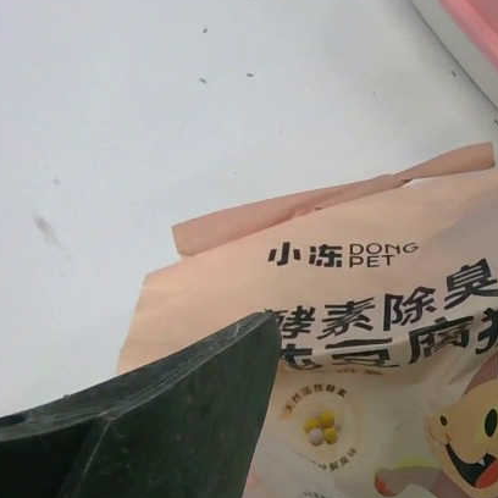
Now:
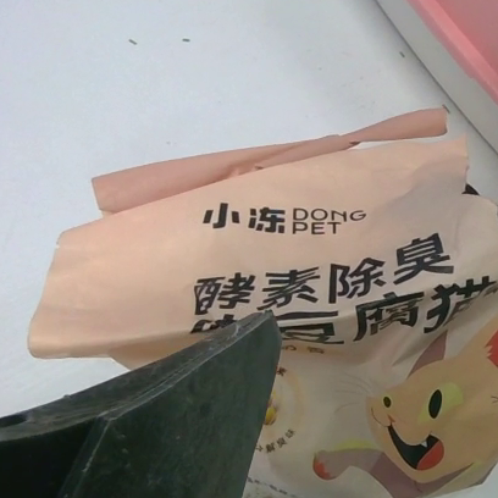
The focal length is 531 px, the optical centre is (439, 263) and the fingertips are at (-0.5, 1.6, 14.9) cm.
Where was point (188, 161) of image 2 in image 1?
[255, 206]
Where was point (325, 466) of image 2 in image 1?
[386, 484]
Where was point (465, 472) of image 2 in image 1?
out of view
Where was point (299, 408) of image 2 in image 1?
[360, 427]
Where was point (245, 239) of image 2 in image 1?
[306, 274]
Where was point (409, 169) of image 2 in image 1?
[458, 200]
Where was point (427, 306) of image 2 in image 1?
[478, 329]
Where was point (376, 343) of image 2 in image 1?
[430, 365]
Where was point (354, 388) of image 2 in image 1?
[411, 408]
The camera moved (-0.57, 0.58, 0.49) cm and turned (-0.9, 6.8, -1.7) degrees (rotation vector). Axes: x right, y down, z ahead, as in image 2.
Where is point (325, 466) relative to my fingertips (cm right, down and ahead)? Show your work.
Match in image 1: (386, 484)
Lens distortion: small, but the parallax is too slight for a reliable depth
Depth by eye ≈ 22.5 cm
Right of the camera = (x - centre x) × depth / focal length = (325 - 439) × 22.5 / 531 = -4.8 cm
Down from the camera = (y - centre y) × depth / focal length = (466 - 263) × 22.5 / 531 = 8.6 cm
From the fingertips = (right, down, depth) - fingertips = (-4.8, 8.6, 22.5) - (-0.5, 1.6, 14.9) = (-4.3, 7.0, 7.6) cm
Would closing now pinch that exact spot? no
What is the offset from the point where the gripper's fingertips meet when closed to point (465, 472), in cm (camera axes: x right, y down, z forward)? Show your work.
Match in image 1: out of view, so can't triangulate
Depth by eye ≈ 25.8 cm
Right of the camera = (x - centre x) × depth / focal length = (465 - 439) × 25.8 / 531 = 1.3 cm
Down from the camera = (y - centre y) × depth / focal length = (472 - 263) × 25.8 / 531 = 10.2 cm
From the fingertips = (right, down, depth) - fingertips = (1.3, 10.2, 25.8) - (-0.5, 1.6, 14.9) = (1.8, 8.6, 10.9) cm
Would closing now pinch that exact spot? no
